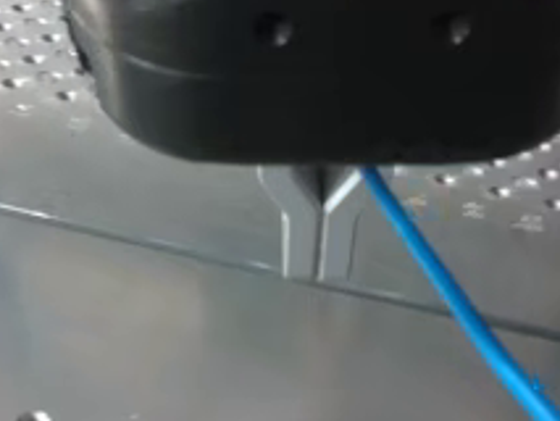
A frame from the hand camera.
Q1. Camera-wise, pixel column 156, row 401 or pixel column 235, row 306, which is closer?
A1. Pixel column 156, row 401 is closer.

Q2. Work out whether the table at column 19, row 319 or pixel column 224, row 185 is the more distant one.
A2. Probably pixel column 224, row 185.

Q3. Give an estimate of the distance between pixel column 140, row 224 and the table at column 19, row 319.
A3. I'd say 0.051 m.

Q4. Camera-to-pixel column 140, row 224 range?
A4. It's about 0.239 m away.

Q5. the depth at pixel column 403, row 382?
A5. Pixel column 403, row 382 sits about 0.207 m away.

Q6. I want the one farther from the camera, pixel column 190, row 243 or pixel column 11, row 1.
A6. Pixel column 11, row 1 is further.

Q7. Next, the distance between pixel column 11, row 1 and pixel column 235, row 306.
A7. Approximately 0.197 m.

